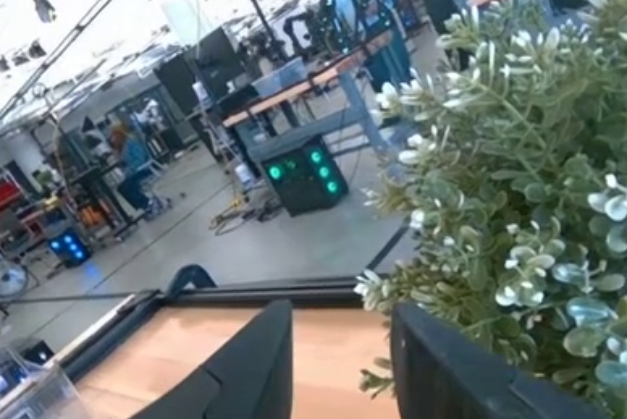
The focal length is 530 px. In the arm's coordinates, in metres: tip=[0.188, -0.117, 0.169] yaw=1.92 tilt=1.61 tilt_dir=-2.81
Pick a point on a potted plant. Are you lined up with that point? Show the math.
Potted plant: at (590, 196)
Spot straight below the gripper: below the picture
Gap right in the picture: about 0.067 m
Gap up in the picture: about 0.035 m
Picture right, in the arm's axes = (cos(yaw), sin(yaw)) = (cos(1.92), sin(1.92)) = (-0.342, 0.940)
Picture up, in the arm's axes = (-sin(yaw), cos(yaw)) = (-0.940, -0.342)
Move = gap right * picture right + gap up * picture up = 0.067 * (-0.342, 0.940) + 0.035 * (-0.940, -0.342) = (-0.056, 0.051) m
Goal = tip + move = (0.188, -0.117) + (-0.056, 0.051) = (0.132, -0.066) m
Distance to move = sqrt((-0.056)^2 + 0.051^2) = 0.076 m
Lined up (within 0.02 m)? 0.076 >= 0.02, so no
